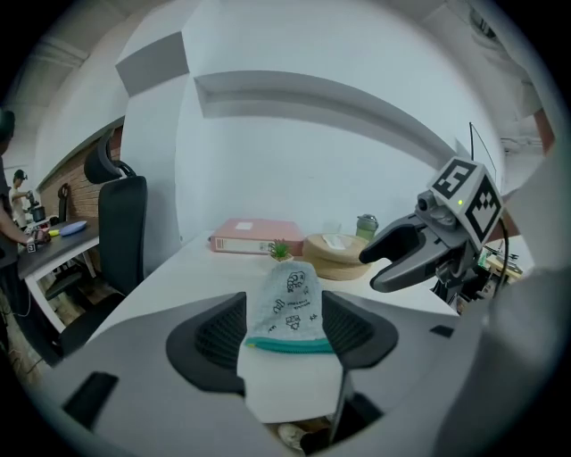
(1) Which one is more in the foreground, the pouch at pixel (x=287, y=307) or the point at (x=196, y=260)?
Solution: the pouch at pixel (x=287, y=307)
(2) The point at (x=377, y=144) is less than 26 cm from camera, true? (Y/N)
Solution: N
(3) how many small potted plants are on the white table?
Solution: just one
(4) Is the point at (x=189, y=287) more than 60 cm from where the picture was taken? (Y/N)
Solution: N
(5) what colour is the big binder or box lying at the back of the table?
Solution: pinkish red
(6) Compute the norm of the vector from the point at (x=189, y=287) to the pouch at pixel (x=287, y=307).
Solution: 22.5 cm
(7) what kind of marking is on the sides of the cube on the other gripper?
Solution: black and white square tag markers
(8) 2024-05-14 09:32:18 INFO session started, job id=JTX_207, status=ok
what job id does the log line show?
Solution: the job id is JTX_207.
